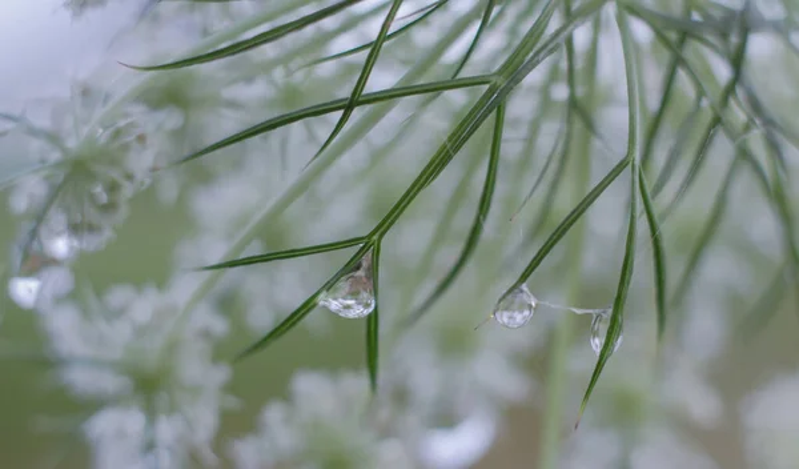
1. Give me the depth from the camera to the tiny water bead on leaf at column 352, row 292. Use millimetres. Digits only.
91
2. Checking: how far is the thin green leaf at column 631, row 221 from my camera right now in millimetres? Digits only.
88
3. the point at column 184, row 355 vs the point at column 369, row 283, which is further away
point at column 184, row 355
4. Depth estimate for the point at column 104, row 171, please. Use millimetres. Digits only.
104
